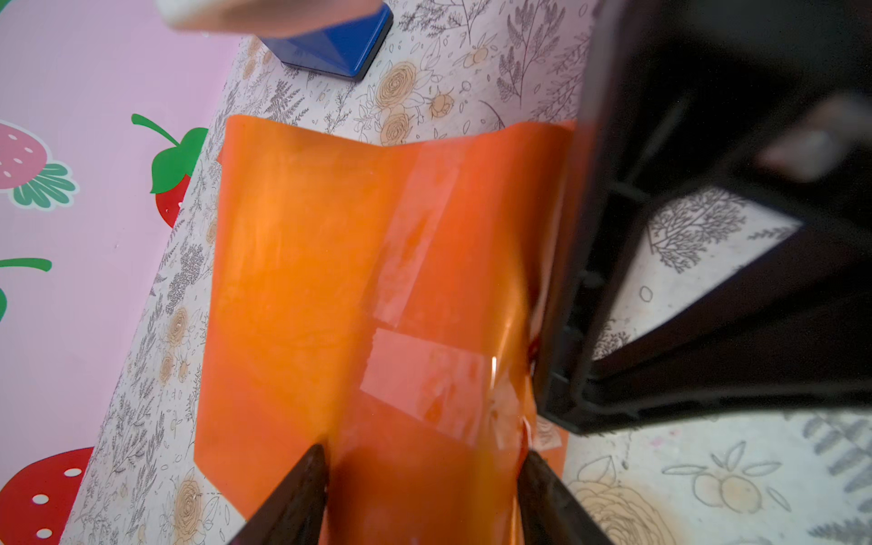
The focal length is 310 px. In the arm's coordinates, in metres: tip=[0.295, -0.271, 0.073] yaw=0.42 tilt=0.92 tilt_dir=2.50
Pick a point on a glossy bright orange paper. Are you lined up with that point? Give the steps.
Glossy bright orange paper: pixel (383, 252)
Spot straight below the gripper: (420, 462)
Error right in the picture ≈ -0.005 m
Error up in the picture ≈ 0.060 m
Picture right, in the arm's axes = (cos(yaw), sin(yaw)) = (cos(0.42), sin(0.42)) = (0.913, 0.408)
Picture up, in the arm's axes = (-sin(yaw), cos(yaw)) = (-0.408, 0.913)
Move = error right * picture right + error up * picture up = -0.005 * (0.913, 0.408) + 0.060 * (-0.408, 0.913) = (-0.029, 0.053) m
New position = tip + move = (0.295, -0.271) + (-0.029, 0.053) = (0.266, -0.218) m
Distance to move = sqrt((-0.029)^2 + 0.053^2) = 0.060 m
Lined up (within 0.02 m)? 0.060 >= 0.02, so no
